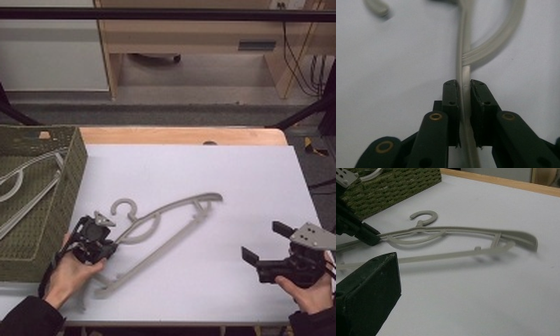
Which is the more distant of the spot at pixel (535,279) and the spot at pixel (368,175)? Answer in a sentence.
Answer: The spot at pixel (368,175) lies farther out.
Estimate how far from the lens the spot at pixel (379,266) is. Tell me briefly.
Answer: Depth: 0.078 m.
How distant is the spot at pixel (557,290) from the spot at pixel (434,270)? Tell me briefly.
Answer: roughly 0.180 m
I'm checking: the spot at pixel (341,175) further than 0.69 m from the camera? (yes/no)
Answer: no
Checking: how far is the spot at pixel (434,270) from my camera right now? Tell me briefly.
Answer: 0.297 m.
